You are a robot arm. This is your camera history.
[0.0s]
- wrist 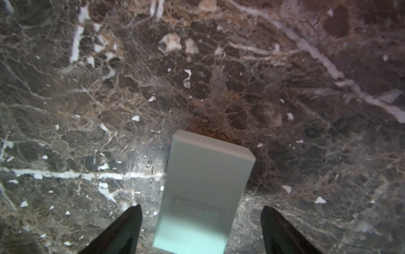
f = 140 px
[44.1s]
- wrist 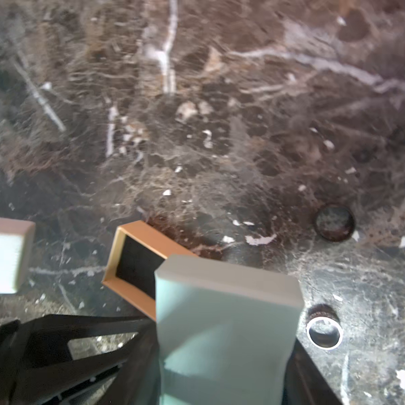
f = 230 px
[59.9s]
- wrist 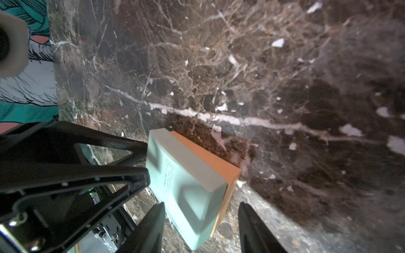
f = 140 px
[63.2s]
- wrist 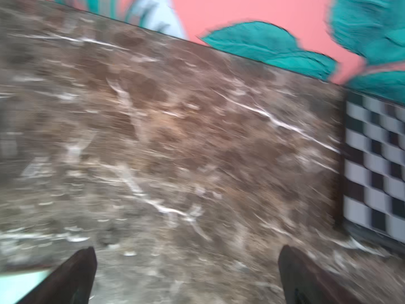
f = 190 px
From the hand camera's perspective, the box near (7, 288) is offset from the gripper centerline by 19.2 cm down.
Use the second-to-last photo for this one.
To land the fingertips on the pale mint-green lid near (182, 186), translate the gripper 1.3 cm to the left, 1.2 cm up and 0.9 cm forward.
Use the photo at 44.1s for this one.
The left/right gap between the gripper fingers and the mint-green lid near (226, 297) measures 0.3 cm to the right.
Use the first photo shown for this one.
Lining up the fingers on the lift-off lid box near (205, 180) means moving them 0.3 cm to the right and 2.2 cm up.
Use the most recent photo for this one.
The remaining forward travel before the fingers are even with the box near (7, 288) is 9.0 cm.
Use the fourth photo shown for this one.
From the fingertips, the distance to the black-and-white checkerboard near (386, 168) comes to 42.4 cm.
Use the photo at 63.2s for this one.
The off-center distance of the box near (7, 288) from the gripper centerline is 24.7 cm to the left.
